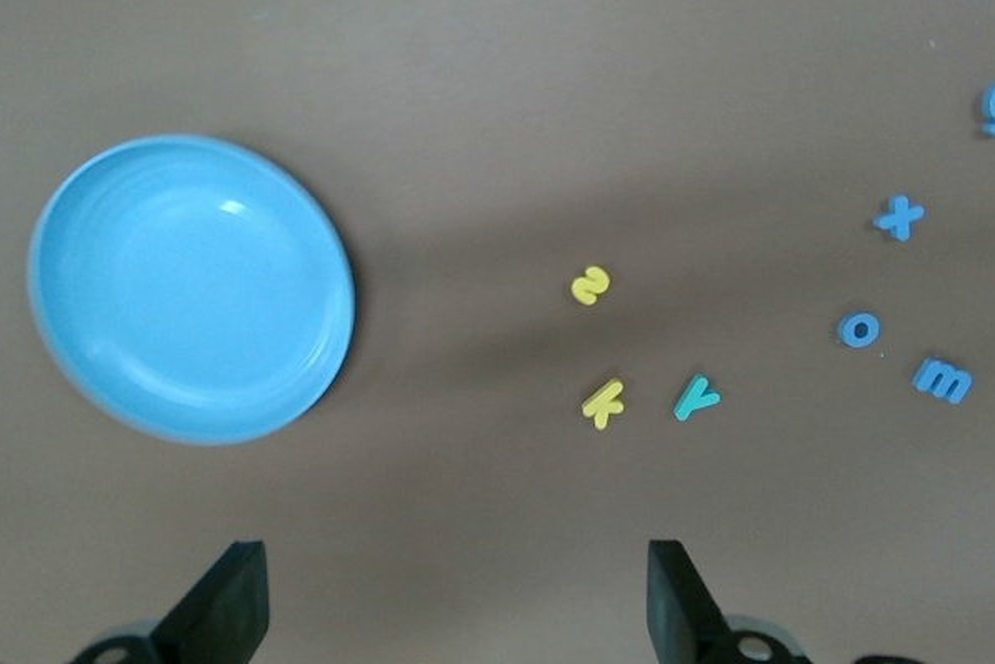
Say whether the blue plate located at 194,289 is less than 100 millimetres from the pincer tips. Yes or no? No.
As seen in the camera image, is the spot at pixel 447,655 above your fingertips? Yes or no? No.
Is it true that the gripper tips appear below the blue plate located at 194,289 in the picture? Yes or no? Yes.
